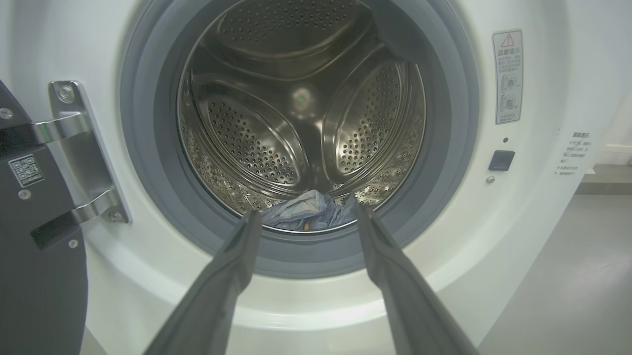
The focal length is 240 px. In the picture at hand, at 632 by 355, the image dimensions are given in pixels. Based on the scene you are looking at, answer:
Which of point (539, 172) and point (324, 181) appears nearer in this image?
point (539, 172)

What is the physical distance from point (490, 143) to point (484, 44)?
93 millimetres

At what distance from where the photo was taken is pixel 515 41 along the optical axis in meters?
0.19

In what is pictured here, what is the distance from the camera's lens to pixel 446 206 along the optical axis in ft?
0.90

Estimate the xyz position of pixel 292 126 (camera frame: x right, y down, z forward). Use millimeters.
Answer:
(-61, -150, 560)

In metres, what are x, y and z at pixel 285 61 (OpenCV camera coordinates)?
(-0.071, -0.273, 0.499)

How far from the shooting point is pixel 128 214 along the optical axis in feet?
0.80

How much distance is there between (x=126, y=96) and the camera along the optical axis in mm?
193

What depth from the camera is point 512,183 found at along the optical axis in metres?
0.26

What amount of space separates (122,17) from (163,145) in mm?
105

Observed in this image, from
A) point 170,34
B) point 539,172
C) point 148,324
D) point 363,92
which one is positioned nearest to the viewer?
point 170,34

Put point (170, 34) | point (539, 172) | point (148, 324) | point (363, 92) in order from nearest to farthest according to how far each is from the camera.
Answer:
1. point (170, 34)
2. point (539, 172)
3. point (148, 324)
4. point (363, 92)

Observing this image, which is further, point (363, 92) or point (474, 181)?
point (363, 92)

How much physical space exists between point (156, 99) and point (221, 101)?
14.71 inches

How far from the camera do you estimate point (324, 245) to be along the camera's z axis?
32.3 centimetres

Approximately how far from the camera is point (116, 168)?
22.4 centimetres

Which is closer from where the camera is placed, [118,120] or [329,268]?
[118,120]

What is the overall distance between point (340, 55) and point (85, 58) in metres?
0.43

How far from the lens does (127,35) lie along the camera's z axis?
0.17 m

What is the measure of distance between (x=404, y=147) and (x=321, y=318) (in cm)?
41.0

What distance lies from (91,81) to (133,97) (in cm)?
3.5

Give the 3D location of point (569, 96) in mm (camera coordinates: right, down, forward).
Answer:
(220, -84, 200)

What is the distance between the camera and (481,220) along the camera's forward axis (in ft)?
0.92
